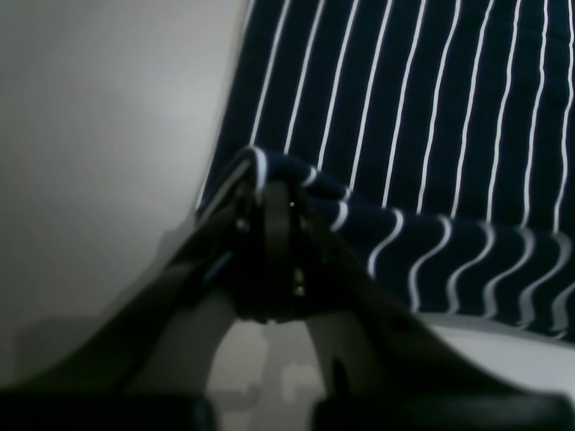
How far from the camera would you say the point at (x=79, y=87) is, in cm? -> About 23 centimetres.
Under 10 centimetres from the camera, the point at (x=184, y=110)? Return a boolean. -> False
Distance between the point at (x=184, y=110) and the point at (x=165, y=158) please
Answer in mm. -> About 38 millimetres.
